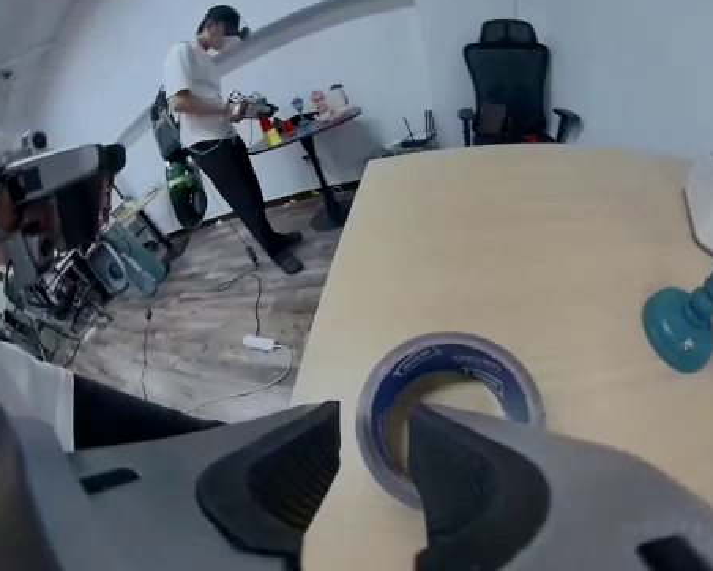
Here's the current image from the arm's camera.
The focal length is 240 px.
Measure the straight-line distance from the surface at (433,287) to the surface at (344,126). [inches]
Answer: It's about 75.9in.
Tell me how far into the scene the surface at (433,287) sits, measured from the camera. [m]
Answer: It's roughly 0.208m from the lens.
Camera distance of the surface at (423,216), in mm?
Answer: About 283mm.
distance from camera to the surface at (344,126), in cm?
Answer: It's roughly 166.3cm from the lens.
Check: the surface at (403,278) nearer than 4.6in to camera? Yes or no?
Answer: No
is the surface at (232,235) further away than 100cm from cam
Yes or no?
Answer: Yes
